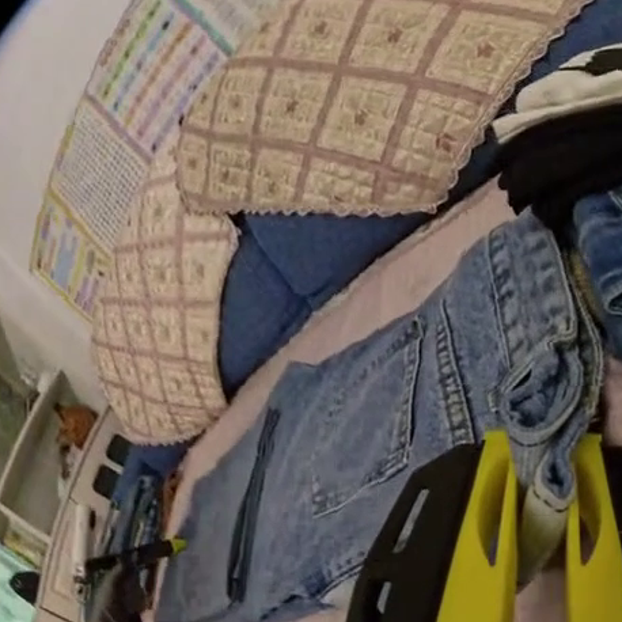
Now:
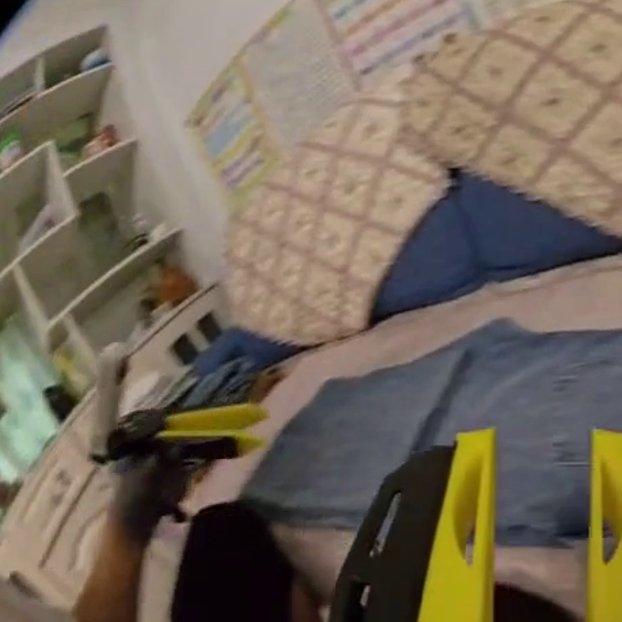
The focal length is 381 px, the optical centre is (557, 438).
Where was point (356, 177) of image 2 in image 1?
[162, 263]
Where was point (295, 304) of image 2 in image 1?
[165, 405]
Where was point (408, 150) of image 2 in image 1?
[193, 216]
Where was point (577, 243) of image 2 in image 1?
[366, 240]
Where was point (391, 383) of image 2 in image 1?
[236, 462]
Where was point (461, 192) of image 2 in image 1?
[250, 235]
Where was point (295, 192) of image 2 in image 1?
[124, 299]
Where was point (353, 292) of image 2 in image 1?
[200, 375]
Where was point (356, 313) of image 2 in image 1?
[212, 392]
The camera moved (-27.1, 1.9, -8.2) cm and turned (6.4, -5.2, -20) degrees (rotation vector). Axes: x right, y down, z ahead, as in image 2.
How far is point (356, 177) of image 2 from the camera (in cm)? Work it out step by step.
Match in image 1: (162, 263)
Lens distortion: too large to triangulate
Depth ≈ 100.4 cm
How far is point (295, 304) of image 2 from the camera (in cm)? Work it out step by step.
Match in image 1: (165, 405)
Lens distortion: too large to triangulate
Depth ≈ 125.8 cm
